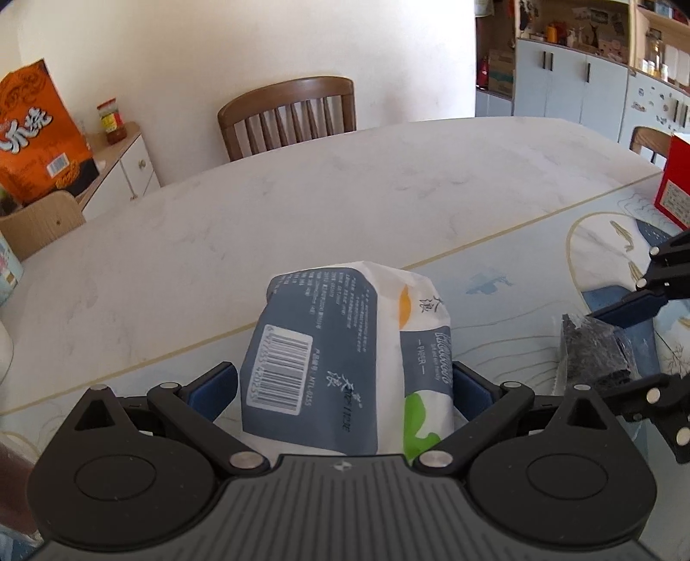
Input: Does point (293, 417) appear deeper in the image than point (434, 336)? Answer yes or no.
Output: No
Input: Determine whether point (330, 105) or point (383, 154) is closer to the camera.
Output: Point (383, 154)
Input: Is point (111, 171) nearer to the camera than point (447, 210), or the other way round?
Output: Point (447, 210)
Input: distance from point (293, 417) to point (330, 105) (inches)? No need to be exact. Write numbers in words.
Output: Forty-two inches
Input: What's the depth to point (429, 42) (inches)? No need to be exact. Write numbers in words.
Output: Thirty-seven inches
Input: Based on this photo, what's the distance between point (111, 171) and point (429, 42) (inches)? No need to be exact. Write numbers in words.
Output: Forty-five inches
